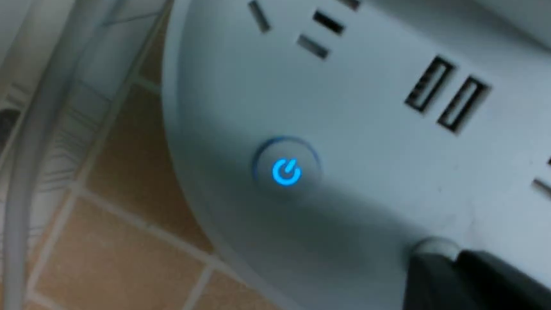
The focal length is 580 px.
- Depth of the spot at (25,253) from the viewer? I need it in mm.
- 179 millimeters
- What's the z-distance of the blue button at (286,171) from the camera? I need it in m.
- 0.140 meters
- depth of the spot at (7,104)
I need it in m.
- 0.147 meters
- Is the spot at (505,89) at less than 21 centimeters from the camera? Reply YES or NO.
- YES
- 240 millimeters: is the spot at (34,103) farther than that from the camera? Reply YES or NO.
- NO
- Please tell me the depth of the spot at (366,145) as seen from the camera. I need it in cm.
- 13.8 centimeters
